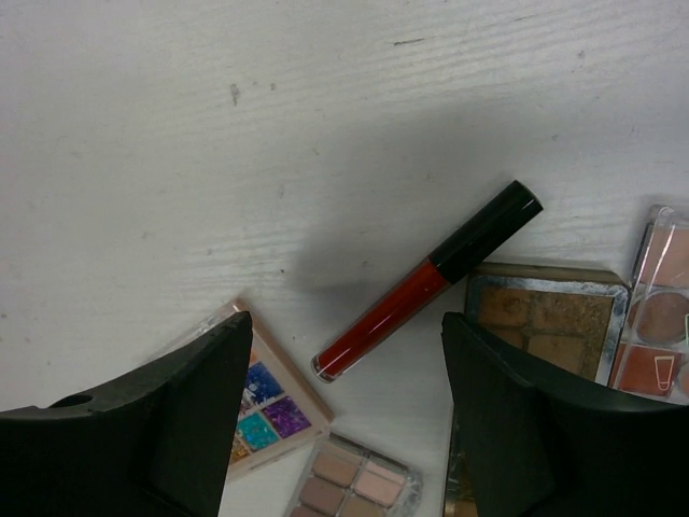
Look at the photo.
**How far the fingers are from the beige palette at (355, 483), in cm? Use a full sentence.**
From the fingertips, the distance to the beige palette at (355, 483) comes to 8.7 centimeters.

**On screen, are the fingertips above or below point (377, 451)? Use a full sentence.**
In the image, the fingertips are above point (377, 451).

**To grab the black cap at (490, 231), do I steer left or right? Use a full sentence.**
Measured against the claw, the black cap at (490, 231) lies right.

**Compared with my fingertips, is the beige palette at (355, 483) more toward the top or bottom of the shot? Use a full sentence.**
The beige palette at (355, 483) is closer to the bottom edge than the fingertips.

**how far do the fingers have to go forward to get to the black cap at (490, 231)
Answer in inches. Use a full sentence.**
Looking down the gripper's axis, the fingertips are behind the black cap at (490, 231) by 0.7 inches.

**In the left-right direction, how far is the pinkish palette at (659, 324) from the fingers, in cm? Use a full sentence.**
Compared with the fingertips, the pinkish palette at (659, 324) sits off to the side by 10.6 centimeters right.

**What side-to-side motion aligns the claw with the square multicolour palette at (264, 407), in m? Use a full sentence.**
Measured sideways from the fingers, the position of the square multicolour palette at (264, 407) is 0.036 meters left.

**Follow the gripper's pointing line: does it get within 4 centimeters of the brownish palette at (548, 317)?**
no

